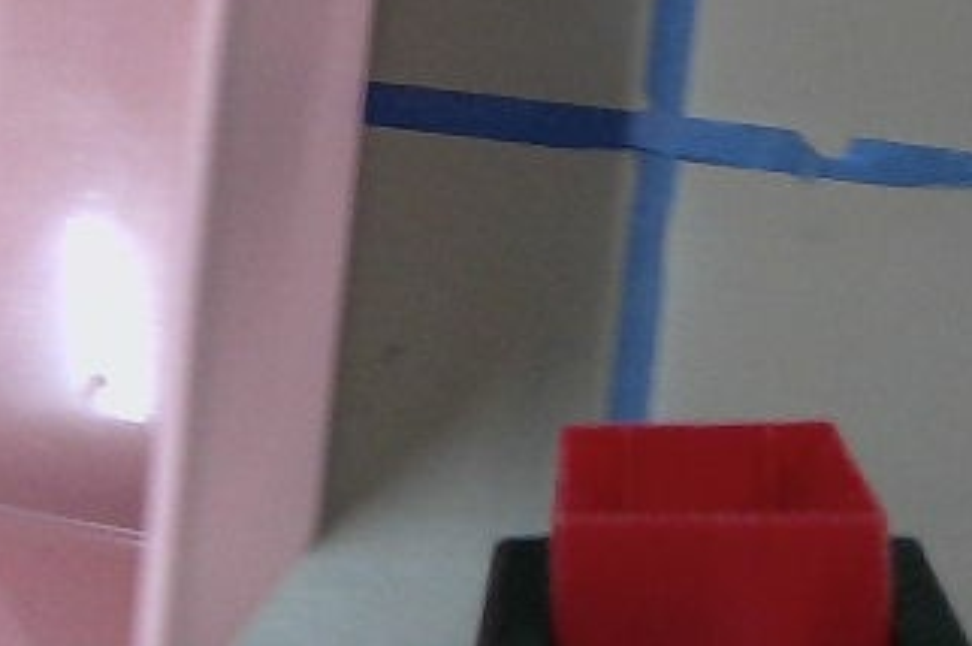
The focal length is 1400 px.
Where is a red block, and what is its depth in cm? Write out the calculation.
Pixel: (722, 584)
Edges: (553, 632), (888, 632)
Size in the image = 888 - 553 = 335 px
True size ≈ 3.1 cm
Depth = focal length · true size / size in the image = 1400 · 3.1 / 335 = 13.0 cm
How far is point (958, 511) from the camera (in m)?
0.304
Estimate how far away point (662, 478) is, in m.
0.156
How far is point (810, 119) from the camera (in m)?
0.309
